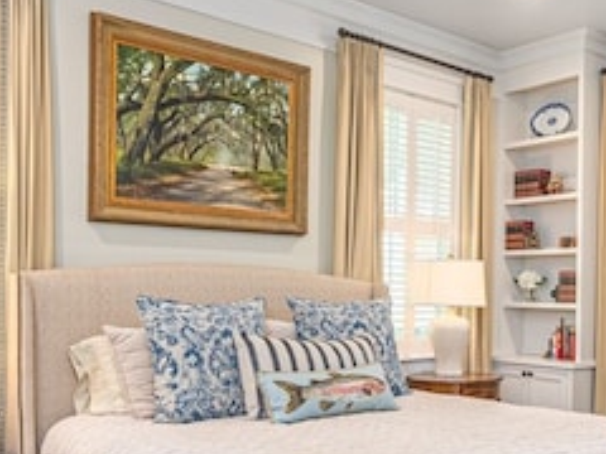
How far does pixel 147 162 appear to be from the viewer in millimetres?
4047

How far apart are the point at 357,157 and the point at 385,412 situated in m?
1.98

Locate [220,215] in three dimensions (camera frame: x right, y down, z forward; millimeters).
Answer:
(-422, -48, 4261)

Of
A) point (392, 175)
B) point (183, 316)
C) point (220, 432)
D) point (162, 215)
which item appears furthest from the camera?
point (392, 175)

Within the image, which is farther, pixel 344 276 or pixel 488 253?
pixel 488 253

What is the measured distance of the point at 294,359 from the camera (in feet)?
10.9

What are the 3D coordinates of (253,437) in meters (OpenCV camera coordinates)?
(-0.16, 0.73, 2.67)

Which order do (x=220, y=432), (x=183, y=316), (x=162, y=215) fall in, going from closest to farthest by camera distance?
1. (x=220, y=432)
2. (x=183, y=316)
3. (x=162, y=215)

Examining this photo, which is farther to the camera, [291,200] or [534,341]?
[534,341]

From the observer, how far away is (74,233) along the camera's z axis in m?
3.85

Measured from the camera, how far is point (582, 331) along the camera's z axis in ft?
16.5

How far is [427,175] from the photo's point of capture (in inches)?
212

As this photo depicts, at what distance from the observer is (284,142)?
4542 mm

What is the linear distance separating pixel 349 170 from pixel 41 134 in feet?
5.88

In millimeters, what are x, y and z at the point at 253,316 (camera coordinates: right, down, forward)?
(-217, 422, 3618)

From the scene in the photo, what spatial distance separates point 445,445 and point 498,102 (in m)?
3.83

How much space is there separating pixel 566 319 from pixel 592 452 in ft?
10.1

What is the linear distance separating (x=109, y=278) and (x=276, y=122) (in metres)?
1.38

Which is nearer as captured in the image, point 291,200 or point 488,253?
point 291,200

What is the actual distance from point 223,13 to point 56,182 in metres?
1.31

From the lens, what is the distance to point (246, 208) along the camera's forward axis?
4356 mm

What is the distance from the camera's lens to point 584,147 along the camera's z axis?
517cm

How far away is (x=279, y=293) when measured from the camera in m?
4.22
